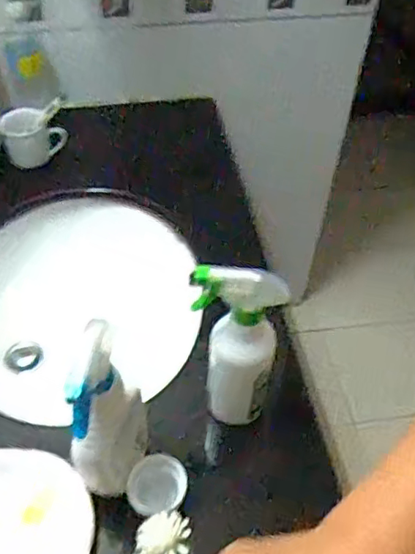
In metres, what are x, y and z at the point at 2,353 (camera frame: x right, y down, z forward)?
(-0.330, 0.123, 0.907)

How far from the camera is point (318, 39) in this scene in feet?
3.758

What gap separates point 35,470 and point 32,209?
19.08 inches

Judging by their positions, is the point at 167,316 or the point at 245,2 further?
the point at 245,2

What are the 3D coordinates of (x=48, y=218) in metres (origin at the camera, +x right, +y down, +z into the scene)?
(-0.270, -0.100, 0.957)

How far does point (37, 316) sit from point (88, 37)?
0.531 metres

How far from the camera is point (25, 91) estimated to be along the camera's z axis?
106.9cm

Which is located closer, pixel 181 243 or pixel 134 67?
pixel 181 243

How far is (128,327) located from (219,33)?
599 mm

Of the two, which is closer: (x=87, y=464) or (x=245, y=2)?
(x=87, y=464)

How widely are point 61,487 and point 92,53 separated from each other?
811mm

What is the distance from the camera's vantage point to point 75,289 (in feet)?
3.152

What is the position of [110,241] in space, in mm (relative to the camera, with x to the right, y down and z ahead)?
(-167, -61, 969)

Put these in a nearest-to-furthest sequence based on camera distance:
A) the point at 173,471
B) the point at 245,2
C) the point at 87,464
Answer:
1. the point at 87,464
2. the point at 173,471
3. the point at 245,2

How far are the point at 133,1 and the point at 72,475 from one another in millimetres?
821

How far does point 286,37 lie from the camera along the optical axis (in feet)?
3.707

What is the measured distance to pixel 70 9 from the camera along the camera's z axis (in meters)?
1.000

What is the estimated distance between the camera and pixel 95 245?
96.5cm

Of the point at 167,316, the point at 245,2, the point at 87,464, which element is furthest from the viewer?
the point at 245,2

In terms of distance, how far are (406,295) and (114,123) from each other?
140.1 cm

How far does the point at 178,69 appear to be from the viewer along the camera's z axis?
3.810 feet

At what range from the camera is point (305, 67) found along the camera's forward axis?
1.219m

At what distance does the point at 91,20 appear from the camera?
103.1 cm
